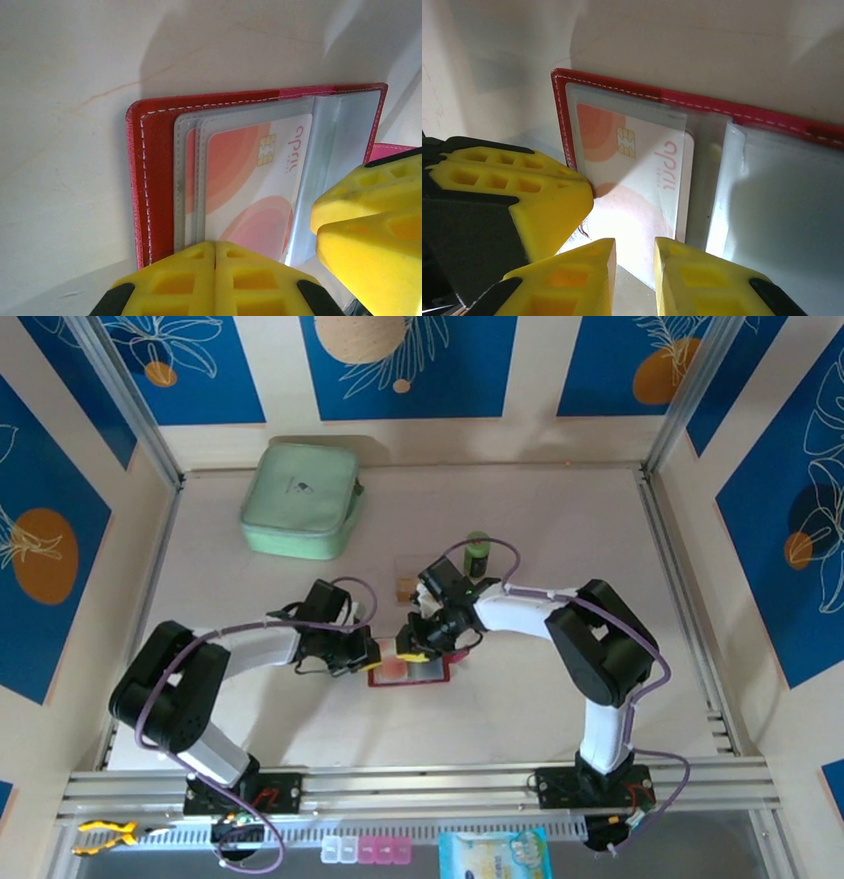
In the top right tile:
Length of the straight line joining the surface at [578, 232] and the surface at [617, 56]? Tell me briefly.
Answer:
Roughly 0.123 meters.
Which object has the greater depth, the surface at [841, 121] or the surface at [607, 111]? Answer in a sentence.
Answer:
My answer is the surface at [607, 111].
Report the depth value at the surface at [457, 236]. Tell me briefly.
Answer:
About 0.092 meters from the camera.
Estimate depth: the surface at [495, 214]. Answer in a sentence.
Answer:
The camera is 0.092 meters from the surface at [495, 214].
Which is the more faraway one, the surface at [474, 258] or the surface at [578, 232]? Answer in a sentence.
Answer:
I'd go with the surface at [578, 232].
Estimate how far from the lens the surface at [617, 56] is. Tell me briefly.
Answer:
Close to 0.094 meters.
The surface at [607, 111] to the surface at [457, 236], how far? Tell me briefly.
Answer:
~0.071 meters
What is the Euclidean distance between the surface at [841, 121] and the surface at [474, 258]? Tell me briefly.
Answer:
roughly 0.124 meters
